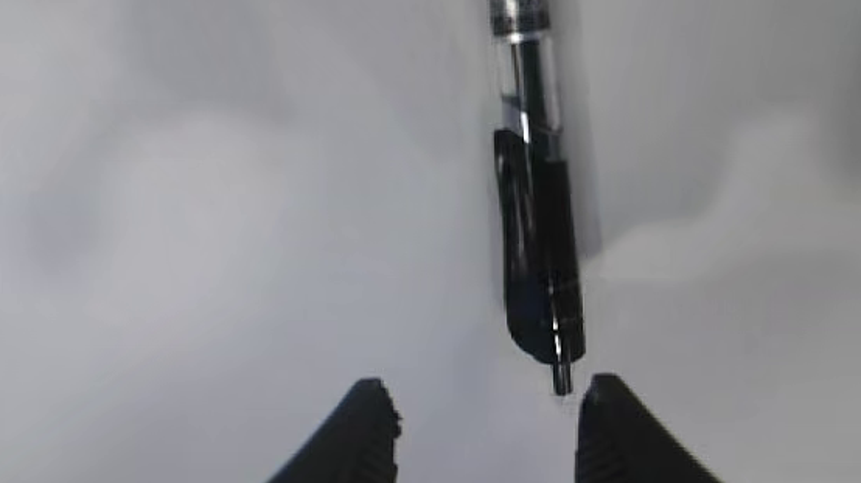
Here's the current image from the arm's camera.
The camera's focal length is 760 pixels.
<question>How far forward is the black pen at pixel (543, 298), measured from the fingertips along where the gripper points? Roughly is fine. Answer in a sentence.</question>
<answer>For the fingertips to be even with the black pen, the arm must advance 0.03 m.</answer>
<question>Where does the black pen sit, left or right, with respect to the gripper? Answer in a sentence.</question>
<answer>The side of the gripper that the black pen is on is the right.</answer>
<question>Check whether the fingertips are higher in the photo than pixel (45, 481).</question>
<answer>Yes.</answer>
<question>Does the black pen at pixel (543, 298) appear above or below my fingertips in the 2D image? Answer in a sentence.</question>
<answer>In the 2D image, the black pen at pixel (543, 298) is above the fingertips.</answer>
